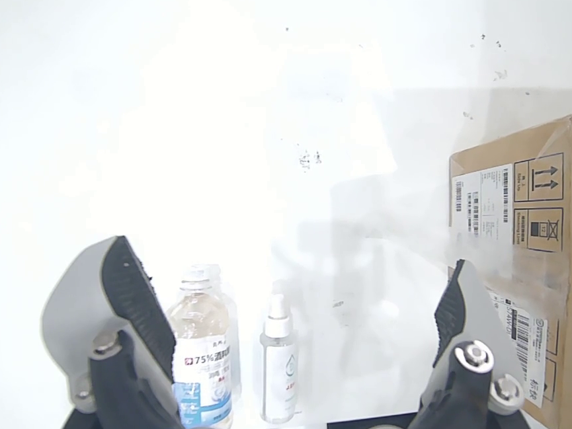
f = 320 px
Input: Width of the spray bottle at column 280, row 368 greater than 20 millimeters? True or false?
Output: true
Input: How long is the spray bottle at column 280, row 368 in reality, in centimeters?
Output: 15.3
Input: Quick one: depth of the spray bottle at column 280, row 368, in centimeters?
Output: 33.3
